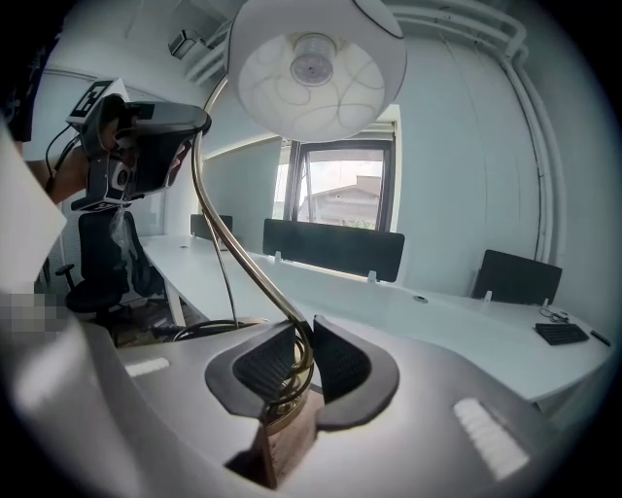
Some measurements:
nearer item, point (416, 152) vs point (376, 303)	point (376, 303)
point (336, 151) depth (from camera)	100.5 cm
point (402, 198) camera distance	63.6 cm
